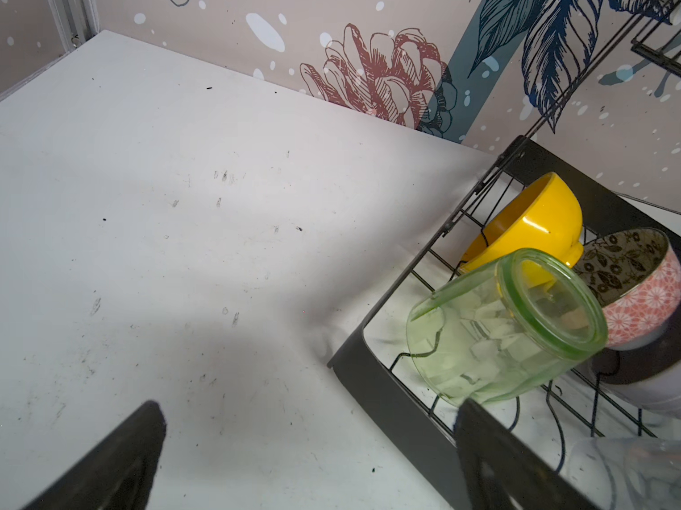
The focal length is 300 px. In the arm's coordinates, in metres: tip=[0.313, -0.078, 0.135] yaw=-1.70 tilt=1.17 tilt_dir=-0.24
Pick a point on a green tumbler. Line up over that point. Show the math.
Green tumbler: at (502, 326)
Going straight down, the gripper lands at: (253, 462)
Gap right in the picture: about 0.130 m
Gap up in the picture: about 0.055 m
Picture right, in the arm's axes = (cos(yaw), sin(yaw)) = (cos(-1.70), sin(-1.70)) = (-0.129, -0.992)
Picture up, in the arm's axes = (-sin(yaw), cos(yaw)) = (0.992, -0.129)
Move = gap right * picture right + gap up * picture up = 0.130 * (-0.129, -0.992) + 0.055 * (0.992, -0.129) = (0.038, -0.136) m
New position = tip + move = (0.313, -0.078) + (0.038, -0.136) = (0.351, -0.214) m
Length of the move = sqrt(0.038^2 + (-0.136)^2) = 0.141 m
Lined up before moving (within 0.02 m)? 0.141 >= 0.02, so no
